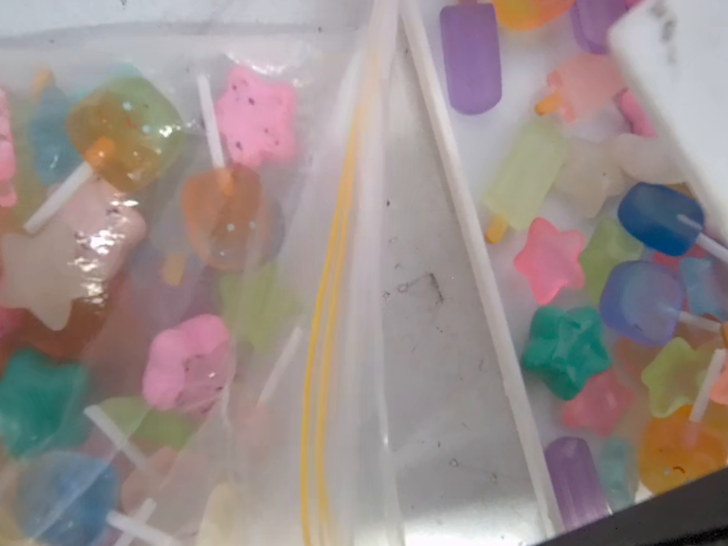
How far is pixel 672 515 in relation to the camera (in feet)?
0.30

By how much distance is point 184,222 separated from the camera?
137mm

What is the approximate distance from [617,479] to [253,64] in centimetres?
14.6

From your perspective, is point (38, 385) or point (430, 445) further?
point (430, 445)

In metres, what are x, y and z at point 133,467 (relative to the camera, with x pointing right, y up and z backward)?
(-0.055, -0.044, -0.127)

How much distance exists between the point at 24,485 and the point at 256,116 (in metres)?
0.10

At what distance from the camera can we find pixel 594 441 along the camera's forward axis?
0.15 metres

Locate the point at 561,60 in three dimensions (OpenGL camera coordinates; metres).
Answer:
(0.056, 0.056, -0.163)

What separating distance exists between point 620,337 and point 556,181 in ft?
0.14

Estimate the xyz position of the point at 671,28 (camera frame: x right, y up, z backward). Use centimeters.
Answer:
(3.4, 2.5, -6.4)

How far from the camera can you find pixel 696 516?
8.7cm

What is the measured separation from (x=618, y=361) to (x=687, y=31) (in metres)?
0.10

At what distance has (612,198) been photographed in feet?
0.52

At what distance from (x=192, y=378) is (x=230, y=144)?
0.183 feet

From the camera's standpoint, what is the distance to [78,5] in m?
0.14

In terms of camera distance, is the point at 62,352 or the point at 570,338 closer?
the point at 62,352

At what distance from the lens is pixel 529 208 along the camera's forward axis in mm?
156

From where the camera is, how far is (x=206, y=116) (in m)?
0.14

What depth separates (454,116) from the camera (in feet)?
0.51

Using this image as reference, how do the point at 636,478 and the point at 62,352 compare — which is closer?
the point at 62,352
